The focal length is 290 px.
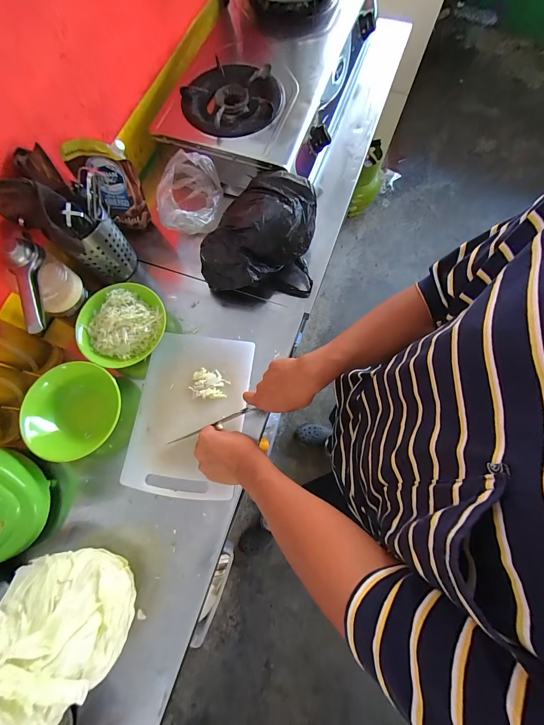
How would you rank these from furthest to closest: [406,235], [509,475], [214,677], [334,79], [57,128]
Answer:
[406,235] > [214,677] > [334,79] > [57,128] > [509,475]

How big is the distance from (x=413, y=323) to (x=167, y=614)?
602 mm

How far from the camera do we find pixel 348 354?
16.38 inches

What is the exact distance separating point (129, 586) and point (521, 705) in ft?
1.617

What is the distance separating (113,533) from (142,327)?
0.391 meters

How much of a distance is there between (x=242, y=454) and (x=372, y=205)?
5.346ft

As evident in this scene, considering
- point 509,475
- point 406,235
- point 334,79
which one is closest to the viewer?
point 509,475

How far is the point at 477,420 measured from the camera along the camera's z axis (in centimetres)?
21.5

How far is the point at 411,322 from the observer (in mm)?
404

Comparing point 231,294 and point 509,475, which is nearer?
point 509,475

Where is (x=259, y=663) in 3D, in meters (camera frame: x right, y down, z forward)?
(-0.047, 1.108, 1.079)

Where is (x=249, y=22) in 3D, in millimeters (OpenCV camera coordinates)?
(-55, -858, 739)

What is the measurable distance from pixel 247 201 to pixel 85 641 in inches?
29.00

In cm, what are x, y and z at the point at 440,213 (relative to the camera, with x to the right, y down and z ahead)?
(95.2, -84.3, 165.9)

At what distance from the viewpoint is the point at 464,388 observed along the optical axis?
23.8 centimetres

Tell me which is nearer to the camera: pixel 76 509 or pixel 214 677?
pixel 76 509

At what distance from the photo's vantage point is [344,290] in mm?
1489

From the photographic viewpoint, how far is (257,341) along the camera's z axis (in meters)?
0.609

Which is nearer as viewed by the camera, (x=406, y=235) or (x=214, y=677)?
(x=214, y=677)

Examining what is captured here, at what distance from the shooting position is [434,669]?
188mm

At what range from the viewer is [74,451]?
1.718 ft

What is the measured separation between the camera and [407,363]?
0.341 m

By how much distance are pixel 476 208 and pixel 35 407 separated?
2.148 m
